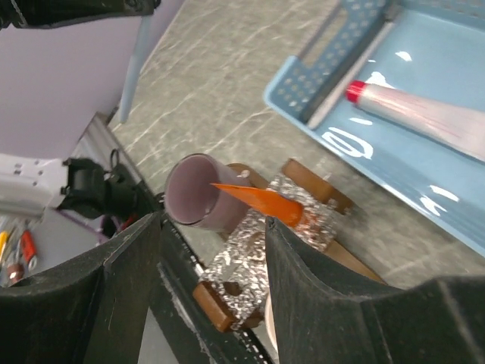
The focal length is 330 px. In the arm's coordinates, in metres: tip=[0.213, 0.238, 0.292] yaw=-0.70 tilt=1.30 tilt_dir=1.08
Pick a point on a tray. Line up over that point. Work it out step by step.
Tray: pixel (309, 181)
Where the gripper would land: (370, 269)
Offset right in the picture ≈ -0.022 m
Offset up in the picture ≈ 0.079 m
Picture right, in the arm's axes = (cos(yaw), sin(yaw)) = (cos(-0.70), sin(-0.70)) = (0.765, -0.644)
Picture up, in the arm's axes = (-sin(yaw), cos(yaw)) = (0.644, 0.765)
Move = offset right × picture right + offset up × picture up = -0.022 × (0.765, -0.644) + 0.079 × (0.644, 0.765) = (0.034, 0.075) m
Target = tip + move = (0.213, 0.238) + (0.034, 0.075) = (0.247, 0.313) m
Distance to move = √(0.034² + 0.075²) = 0.082 m
Lined up before the move (within 0.02 m)? 0.082 ≥ 0.02, so no
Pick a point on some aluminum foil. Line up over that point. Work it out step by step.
Aluminum foil: pixel (247, 251)
Where the gripper would land: (370, 269)
Offset right in the picture ≈ -0.105 m
Offset up in the picture ≈ 0.020 m
Picture right, in the arm's axes = (cos(yaw), sin(yaw)) = (cos(-0.70), sin(-0.70)) = (0.765, -0.644)
Picture up, in the arm's axes = (-sin(yaw), cos(yaw)) = (0.644, 0.765)
Move = offset right × picture right + offset up × picture up = -0.105 × (0.765, -0.644) + 0.020 × (0.644, 0.765) = (-0.067, 0.083) m
Target = tip + move = (0.213, 0.238) + (-0.067, 0.083) = (0.146, 0.321) m
Distance to move = √((-0.067)² + 0.083²) = 0.107 m
Lined up before the move (within 0.02 m)? 0.107 ≥ 0.02, so no
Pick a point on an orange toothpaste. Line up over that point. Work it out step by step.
Orange toothpaste: pixel (260, 199)
Where the gripper would land: (370, 269)
Offset right in the picture ≈ -0.043 m
Offset up in the picture ≈ 0.050 m
Picture right, in the arm's axes = (cos(yaw), sin(yaw)) = (cos(-0.70), sin(-0.70)) = (0.765, -0.644)
Picture up, in the arm's axes = (-sin(yaw), cos(yaw)) = (0.644, 0.765)
Move = offset right × picture right + offset up × picture up = -0.043 × (0.765, -0.644) + 0.050 × (0.644, 0.765) = (-0.001, 0.066) m
Target = tip + move = (0.213, 0.238) + (-0.001, 0.066) = (0.212, 0.304) m
Distance to move = √((-0.001)² + 0.066²) = 0.066 m
Lined up before the move (within 0.02 m)? 0.066 ≥ 0.02, so no
